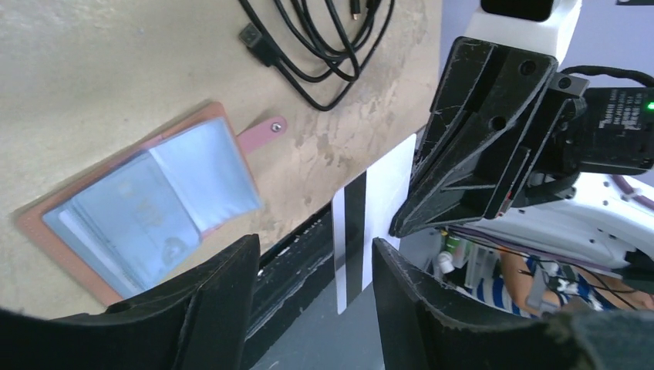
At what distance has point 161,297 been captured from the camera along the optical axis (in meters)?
0.08

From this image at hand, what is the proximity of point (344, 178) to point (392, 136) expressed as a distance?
0.15 metres

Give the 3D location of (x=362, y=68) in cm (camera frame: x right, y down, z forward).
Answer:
(4.1, -16.1, 44.4)

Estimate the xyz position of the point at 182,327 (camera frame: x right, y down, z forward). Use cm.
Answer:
(-3.2, 3.0, 7.0)

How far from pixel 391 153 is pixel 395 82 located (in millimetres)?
450

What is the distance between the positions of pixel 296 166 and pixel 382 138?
21.6 cm

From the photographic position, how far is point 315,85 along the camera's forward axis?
386 millimetres

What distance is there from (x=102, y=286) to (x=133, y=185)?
0.08 m

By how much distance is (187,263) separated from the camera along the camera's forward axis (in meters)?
0.30

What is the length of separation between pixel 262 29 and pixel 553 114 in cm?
24.2

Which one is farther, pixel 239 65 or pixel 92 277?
pixel 239 65

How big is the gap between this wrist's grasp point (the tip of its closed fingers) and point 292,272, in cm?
28.9

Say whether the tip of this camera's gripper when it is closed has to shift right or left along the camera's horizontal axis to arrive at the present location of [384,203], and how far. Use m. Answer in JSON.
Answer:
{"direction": "right", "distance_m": 0.032}

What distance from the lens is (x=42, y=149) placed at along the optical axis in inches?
7.76

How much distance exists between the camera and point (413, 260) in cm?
81.3

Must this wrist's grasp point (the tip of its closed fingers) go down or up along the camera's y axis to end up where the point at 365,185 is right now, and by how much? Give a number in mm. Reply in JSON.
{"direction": "up", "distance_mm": 25}

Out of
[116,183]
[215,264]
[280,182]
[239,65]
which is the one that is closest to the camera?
[215,264]

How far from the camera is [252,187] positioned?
0.30 m

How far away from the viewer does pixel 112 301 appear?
9.75 inches

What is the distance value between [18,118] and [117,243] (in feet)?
0.31

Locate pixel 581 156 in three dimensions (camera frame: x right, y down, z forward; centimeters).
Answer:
(18.0, -2.3, 23.7)

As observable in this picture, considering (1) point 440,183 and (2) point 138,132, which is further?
(2) point 138,132

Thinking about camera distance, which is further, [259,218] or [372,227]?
[259,218]

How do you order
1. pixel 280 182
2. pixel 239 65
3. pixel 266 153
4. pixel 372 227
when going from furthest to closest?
pixel 280 182 → pixel 266 153 → pixel 239 65 → pixel 372 227

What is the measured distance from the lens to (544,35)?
18.4 cm

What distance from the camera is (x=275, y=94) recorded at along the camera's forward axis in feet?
1.11

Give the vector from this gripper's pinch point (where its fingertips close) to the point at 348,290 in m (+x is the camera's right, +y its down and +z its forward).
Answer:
(0.016, 0.027, 0.017)
